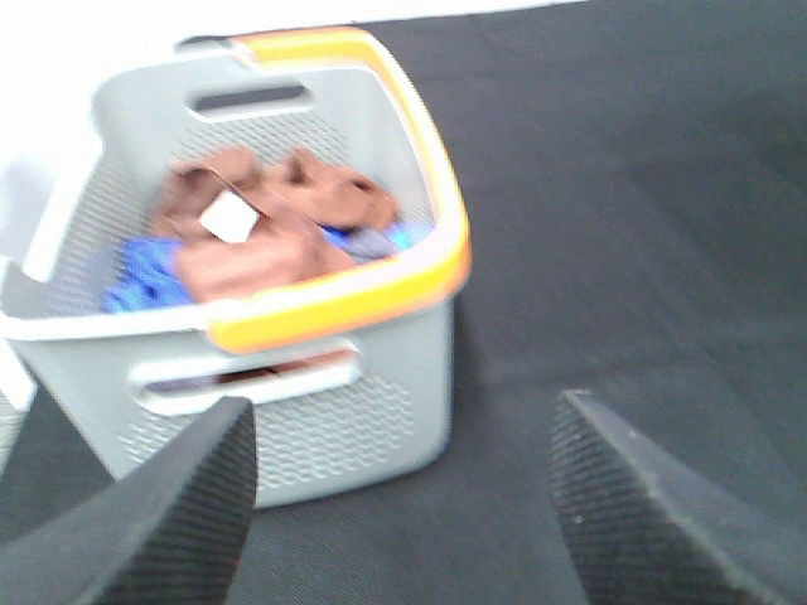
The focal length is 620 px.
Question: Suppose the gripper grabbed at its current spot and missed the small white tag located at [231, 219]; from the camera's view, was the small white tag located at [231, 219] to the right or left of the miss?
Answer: Left

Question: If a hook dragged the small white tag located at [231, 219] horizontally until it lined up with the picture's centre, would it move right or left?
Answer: Right

